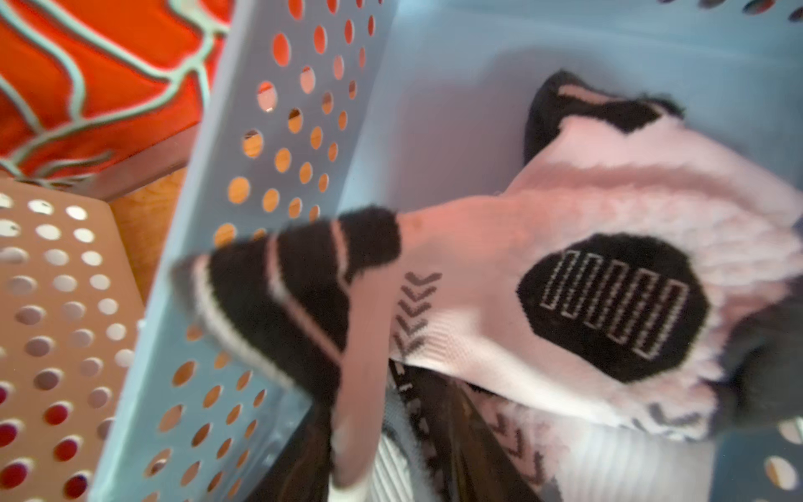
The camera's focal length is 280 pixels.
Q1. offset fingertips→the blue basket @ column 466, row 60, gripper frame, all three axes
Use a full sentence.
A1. The displacement from the fingertips to the blue basket @ column 466, row 60 in the end-effector frame is 3.6 cm to the right, 10.2 cm up and 10.4 cm forward.

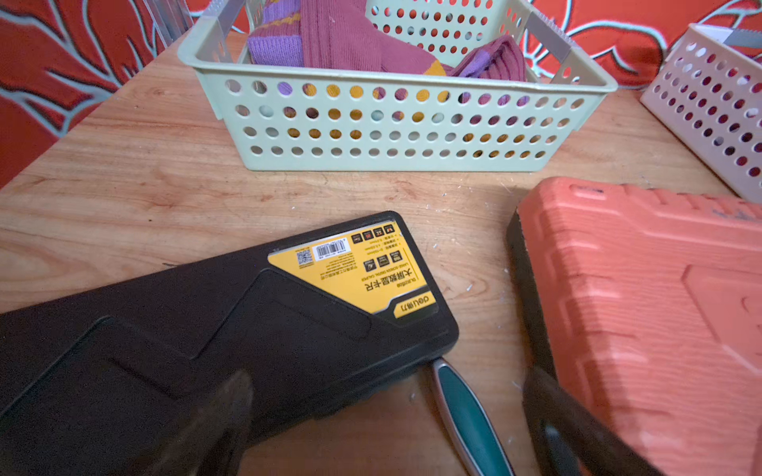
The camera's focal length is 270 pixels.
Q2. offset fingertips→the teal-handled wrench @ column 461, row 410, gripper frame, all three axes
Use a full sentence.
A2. The displacement from the fingertips to the teal-handled wrench @ column 461, row 410 in the end-effector frame is 3.7 cm to the right, 4.3 cm down and 1.6 cm forward.

